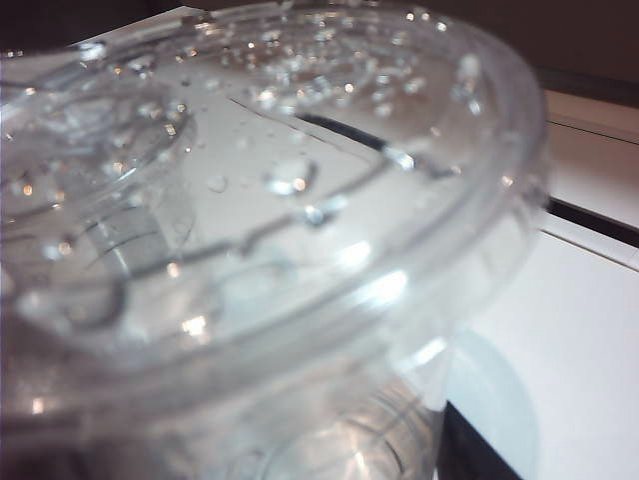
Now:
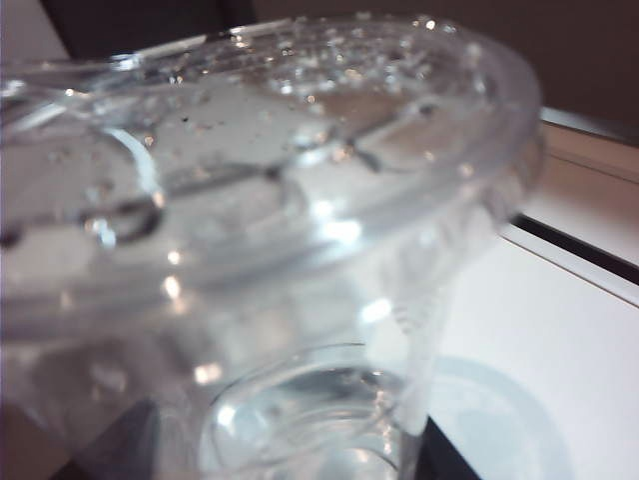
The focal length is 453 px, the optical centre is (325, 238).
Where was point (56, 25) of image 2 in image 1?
out of view
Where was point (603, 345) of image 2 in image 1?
[530, 273]
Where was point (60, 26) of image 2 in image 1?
out of view
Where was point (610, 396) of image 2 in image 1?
[539, 322]
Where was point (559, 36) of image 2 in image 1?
out of view
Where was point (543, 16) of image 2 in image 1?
out of view
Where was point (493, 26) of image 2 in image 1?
out of view
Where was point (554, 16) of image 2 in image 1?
out of view
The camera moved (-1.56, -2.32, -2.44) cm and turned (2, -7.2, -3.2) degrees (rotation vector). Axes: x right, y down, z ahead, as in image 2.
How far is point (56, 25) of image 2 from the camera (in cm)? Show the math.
In image 1: out of view, so can't triangulate
Depth by eye ≈ 230.9 cm
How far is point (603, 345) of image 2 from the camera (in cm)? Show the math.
In image 1: (530, 273)
Lens distortion: small
Corrected for the turn = (530, 273) rotated by (-2, 7.2, 3.2) degrees = (601, 306)
Disparity in y = 306 − 345 = -39 px
Pixels from centre = 306 − 238 = 68 px
Depth = (focal length × move down − pixels from centre × move ahead) ÷ disparity = (453 × (-2.32) − 68 × (-2.44)) ÷ (-39) = (-1050.96 − (-165.92)) ÷ (-39) = -885.04 ÷ (-39) = 22.7 cm
